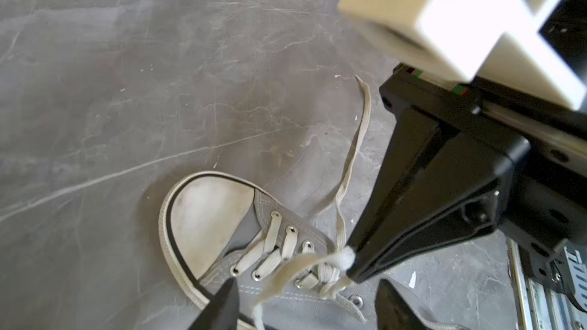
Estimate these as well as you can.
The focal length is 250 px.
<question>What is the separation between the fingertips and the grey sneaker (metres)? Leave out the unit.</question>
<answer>0.101</answer>
